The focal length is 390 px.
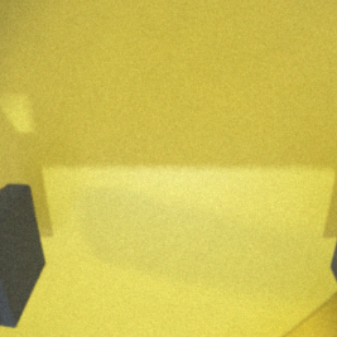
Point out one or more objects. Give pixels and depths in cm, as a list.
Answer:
- tray [187, 102]: 9.6 cm

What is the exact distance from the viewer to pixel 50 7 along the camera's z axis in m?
0.09

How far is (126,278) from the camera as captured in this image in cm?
12.2

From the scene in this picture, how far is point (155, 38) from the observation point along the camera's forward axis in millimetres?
90

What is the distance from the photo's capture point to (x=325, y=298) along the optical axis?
4.87 inches

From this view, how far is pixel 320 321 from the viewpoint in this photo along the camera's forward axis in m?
0.12

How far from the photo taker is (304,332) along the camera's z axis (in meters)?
0.13

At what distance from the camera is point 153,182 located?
106 mm

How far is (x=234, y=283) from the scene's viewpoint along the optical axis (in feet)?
0.40
